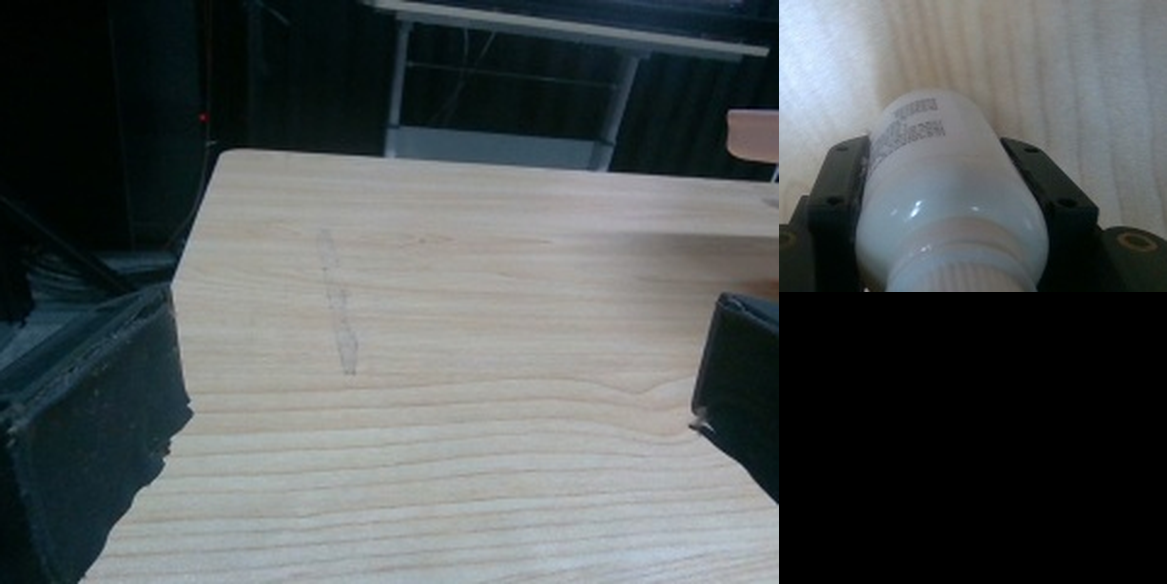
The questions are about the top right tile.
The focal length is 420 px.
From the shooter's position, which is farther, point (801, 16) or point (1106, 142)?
point (1106, 142)

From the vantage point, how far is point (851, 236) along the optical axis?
0.249ft

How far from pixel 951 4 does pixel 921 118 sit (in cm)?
4.3

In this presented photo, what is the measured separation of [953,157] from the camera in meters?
0.075

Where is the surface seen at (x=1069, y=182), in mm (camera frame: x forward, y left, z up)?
(89, -19, -7)

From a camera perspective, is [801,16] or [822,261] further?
[801,16]

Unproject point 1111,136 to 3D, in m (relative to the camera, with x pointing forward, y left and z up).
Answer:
(0.136, -0.040, 0.003)

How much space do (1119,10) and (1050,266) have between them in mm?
74

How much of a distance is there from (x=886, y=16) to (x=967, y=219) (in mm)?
69

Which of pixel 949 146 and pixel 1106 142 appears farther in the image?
pixel 1106 142

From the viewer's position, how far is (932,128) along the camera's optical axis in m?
0.084

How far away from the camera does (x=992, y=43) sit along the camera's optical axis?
0.121 meters

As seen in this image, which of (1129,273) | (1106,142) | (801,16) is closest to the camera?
(1129,273)

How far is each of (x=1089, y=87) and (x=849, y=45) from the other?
0.229 feet

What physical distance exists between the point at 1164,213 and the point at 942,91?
8.4 cm

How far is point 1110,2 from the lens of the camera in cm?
12.1

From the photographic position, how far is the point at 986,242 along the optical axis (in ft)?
0.218

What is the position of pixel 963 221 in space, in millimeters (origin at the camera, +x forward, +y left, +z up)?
(69, 2, -12)

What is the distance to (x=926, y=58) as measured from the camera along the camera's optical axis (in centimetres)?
12.0

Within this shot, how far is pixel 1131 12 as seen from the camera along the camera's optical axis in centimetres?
12.3

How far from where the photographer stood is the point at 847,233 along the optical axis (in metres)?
0.075

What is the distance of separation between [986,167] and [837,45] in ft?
0.214

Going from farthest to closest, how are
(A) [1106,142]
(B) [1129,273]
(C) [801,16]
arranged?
1. (A) [1106,142]
2. (C) [801,16]
3. (B) [1129,273]
